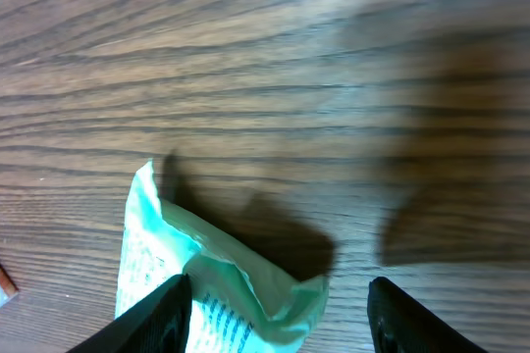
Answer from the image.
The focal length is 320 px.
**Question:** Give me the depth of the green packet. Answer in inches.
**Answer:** 3.9 in

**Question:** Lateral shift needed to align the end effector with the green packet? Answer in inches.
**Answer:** 0.3 in to the left

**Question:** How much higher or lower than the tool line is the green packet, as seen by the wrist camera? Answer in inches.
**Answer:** 0.4 in down

